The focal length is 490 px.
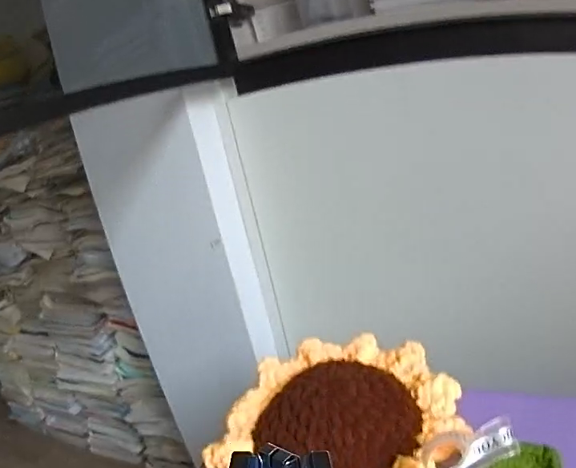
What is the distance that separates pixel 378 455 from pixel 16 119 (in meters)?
0.41

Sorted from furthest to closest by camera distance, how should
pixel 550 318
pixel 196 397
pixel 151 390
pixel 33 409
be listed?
1. pixel 33 409
2. pixel 151 390
3. pixel 196 397
4. pixel 550 318

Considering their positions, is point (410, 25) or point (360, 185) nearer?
point (410, 25)

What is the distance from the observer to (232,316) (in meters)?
0.71

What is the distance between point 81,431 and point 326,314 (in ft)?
3.08

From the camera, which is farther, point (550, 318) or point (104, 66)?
point (550, 318)

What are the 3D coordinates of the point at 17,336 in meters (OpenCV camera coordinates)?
(-0.773, 0.262, 1.237)

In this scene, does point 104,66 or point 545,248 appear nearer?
point 104,66

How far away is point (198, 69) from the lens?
59.0 cm

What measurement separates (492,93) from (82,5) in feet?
1.49

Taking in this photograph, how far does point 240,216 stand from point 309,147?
0.15 m

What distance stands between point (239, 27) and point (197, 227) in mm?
297

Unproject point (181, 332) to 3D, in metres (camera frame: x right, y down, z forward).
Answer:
(-0.173, 0.156, 0.776)

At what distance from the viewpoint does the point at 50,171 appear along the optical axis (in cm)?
88.5

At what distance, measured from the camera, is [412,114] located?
1.860 feet

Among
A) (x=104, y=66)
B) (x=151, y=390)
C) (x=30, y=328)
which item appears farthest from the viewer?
(x=30, y=328)

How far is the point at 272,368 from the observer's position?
43.2 centimetres

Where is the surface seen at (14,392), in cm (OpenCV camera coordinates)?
(-89.2, 47.5, 136.7)

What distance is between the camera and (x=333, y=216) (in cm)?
66.0

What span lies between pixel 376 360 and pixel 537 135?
32.3 centimetres

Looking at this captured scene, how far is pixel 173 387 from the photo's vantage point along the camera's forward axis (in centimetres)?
83.7

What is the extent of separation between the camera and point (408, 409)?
0.34 meters

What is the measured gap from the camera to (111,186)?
72.6 cm
